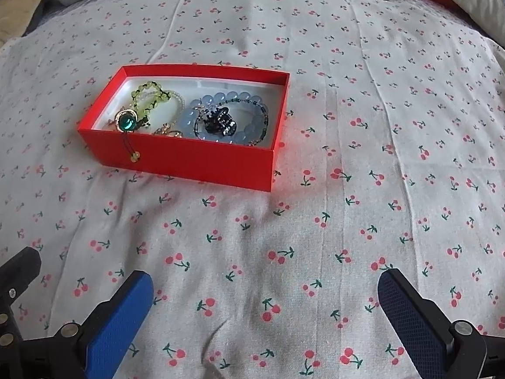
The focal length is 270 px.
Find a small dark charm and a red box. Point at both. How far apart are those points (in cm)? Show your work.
Small dark charm: at (218, 123), depth: about 20.5 cm
Red box: at (203, 160), depth: about 20.1 cm
Difference across the image: about 3.2 cm
Depth difference = 20.5 - 20.1 = 0.4 cm
Distance = sqrt(difference across the image^2 + depth difference^2) = sqrt(3.2^2 + 0.4^2) = 3.2 cm
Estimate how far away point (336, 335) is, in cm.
16.0
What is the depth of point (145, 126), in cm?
20.4
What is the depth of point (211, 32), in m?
0.34
